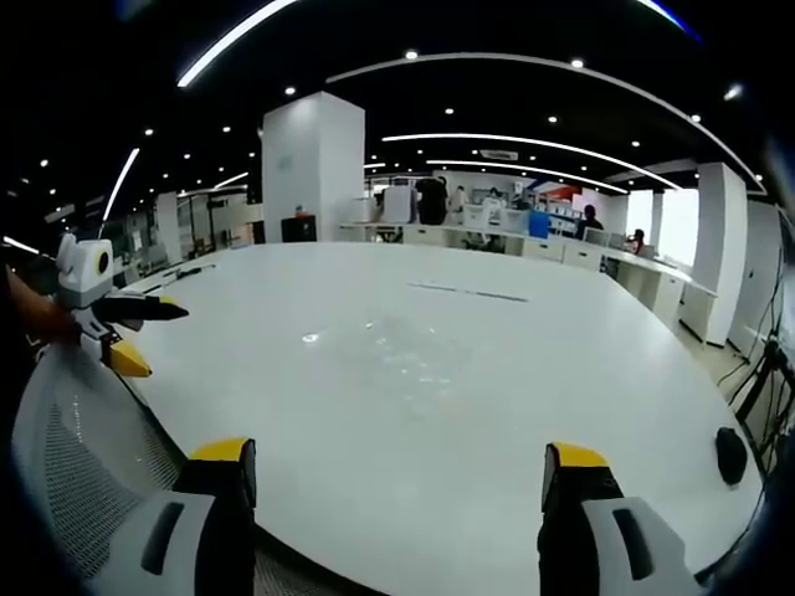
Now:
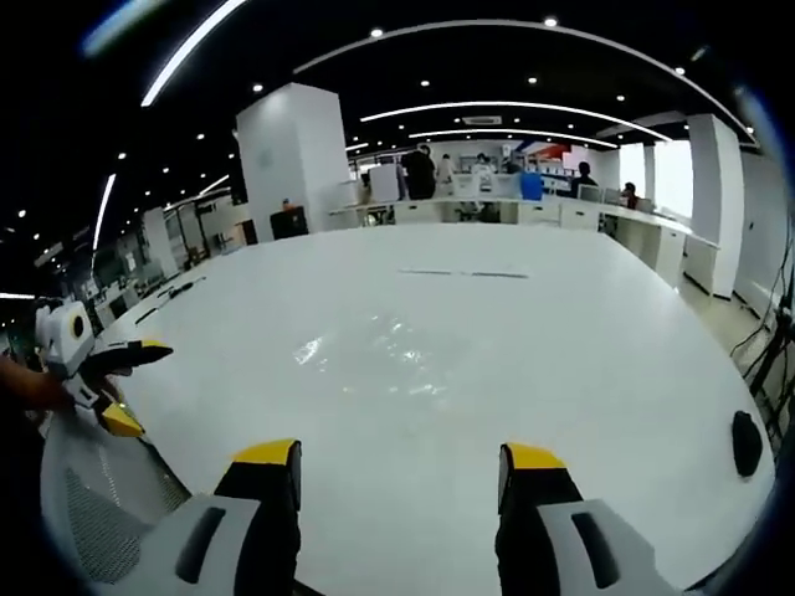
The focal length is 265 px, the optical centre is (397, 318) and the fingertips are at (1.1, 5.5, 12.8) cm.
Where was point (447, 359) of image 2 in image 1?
[449, 364]
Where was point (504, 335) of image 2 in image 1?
[505, 346]
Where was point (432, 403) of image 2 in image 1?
[433, 402]
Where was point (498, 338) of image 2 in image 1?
[499, 347]
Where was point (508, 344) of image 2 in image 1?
[508, 353]
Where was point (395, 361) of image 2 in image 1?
[397, 360]
